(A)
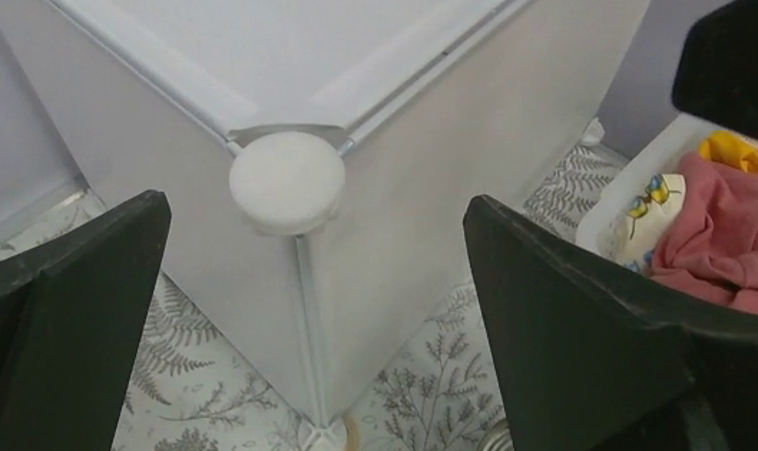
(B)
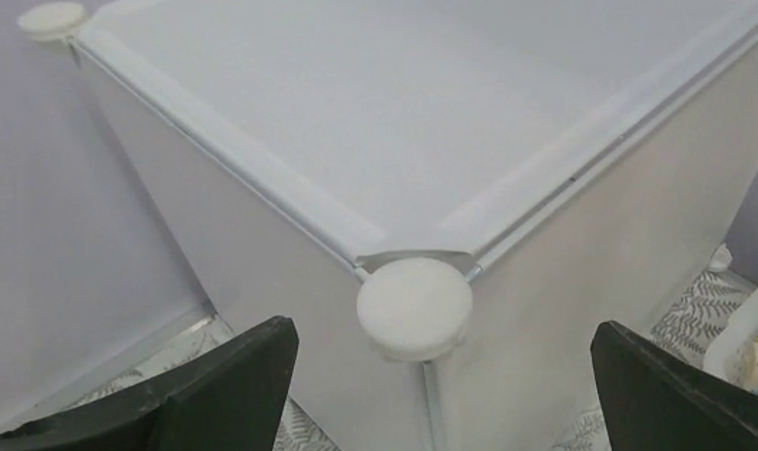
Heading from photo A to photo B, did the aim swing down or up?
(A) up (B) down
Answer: A
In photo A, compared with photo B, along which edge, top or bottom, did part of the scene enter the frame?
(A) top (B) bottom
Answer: B
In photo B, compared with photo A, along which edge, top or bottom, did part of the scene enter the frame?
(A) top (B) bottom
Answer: A
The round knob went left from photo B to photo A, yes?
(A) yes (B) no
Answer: A
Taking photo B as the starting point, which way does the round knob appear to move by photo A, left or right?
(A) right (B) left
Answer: B
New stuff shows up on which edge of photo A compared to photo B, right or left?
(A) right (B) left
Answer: A
